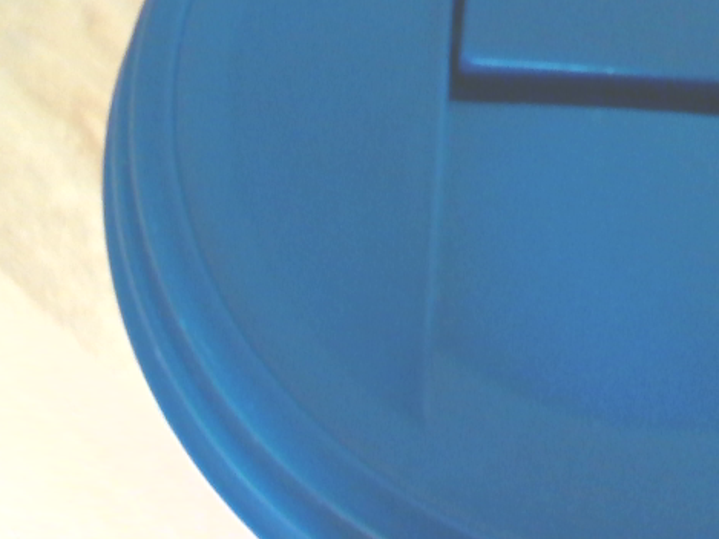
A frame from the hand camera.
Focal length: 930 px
The estimated depth of the spot at (23, 34) from the camera is 36.2 cm.
From the spot at (75, 186) to the spot at (180, 507) it is 14.9 cm.
The segment joining the spot at (109, 328) and the spot at (46, 503) has a length of 7.8 cm.
From the lens, the spot at (180, 507) is about 41.6 cm away.
From the lens, the spot at (213, 509) is about 42.1 cm away.
The depth of the spot at (46, 503) is 39.6 cm.
The depth of the spot at (109, 328) is 39.3 cm.
The spot at (75, 186) lies at roughly 37.7 cm from the camera.
